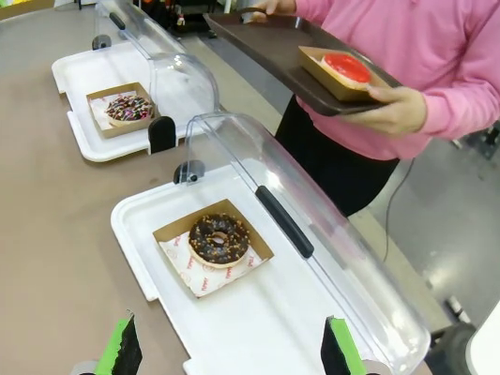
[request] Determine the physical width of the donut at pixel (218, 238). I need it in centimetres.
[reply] Approximately 9.2 cm
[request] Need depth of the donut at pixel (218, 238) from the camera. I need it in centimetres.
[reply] Approximately 52.2 cm
